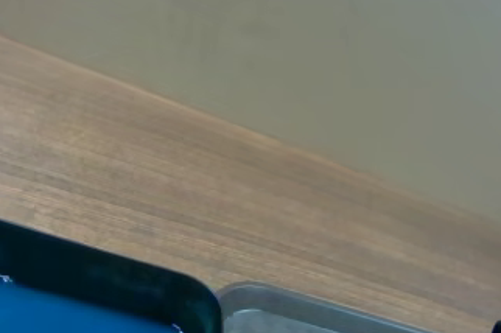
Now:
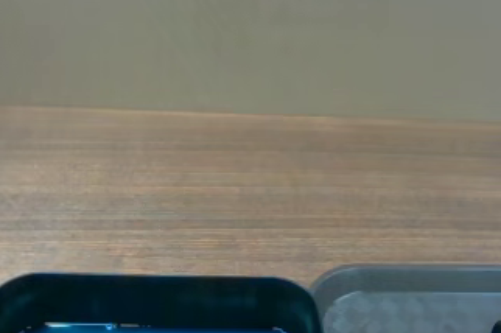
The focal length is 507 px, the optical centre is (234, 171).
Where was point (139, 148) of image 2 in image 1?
[78, 107]
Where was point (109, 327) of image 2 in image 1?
[5, 280]
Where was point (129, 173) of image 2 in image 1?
[62, 129]
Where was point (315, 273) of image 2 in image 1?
[221, 281]
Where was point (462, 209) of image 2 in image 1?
[365, 259]
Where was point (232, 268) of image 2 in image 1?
[143, 254]
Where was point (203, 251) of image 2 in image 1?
[118, 229]
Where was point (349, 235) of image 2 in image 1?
[260, 254]
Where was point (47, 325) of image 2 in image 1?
out of view
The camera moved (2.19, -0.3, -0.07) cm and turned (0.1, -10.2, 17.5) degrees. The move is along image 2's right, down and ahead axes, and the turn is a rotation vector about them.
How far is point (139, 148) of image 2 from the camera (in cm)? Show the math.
Match in image 1: (78, 107)
Lens distortion: small
Corrected for the turn = (78, 107) rotated by (-0.1, 10.2, -17.5) degrees = (160, 145)
Parallax in x = 160 - 139 = 21 px
Pixels from centre = 160 - 234 = -74 px
Depth = (focal length · move right - pixels from centre · move ahead) / parallax = (507 · 2.19 - (-74) · (-0.07)) / 21 = (1110.33 - 5.18) / 21 = 1105.15 / 21 = 52.6 cm
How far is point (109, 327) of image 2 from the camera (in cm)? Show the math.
Match in image 1: (5, 280)
Lens distortion: small
Corrected for the turn = (5, 280) rotated by (-0.1, 10.2, -17.5) degrees = (145, 322)
Parallax in x = 145 - 109 = 36 px
Pixels from centre = 145 - 234 = -89 px
Depth = (focal length · move right - pixels from centre · move ahead) / parallax = (507 · 2.19 - (-89) · (-0.07)) / 36 = (1110.33 - 6.23) / 36 = 1104.1 / 36 = 30.7 cm
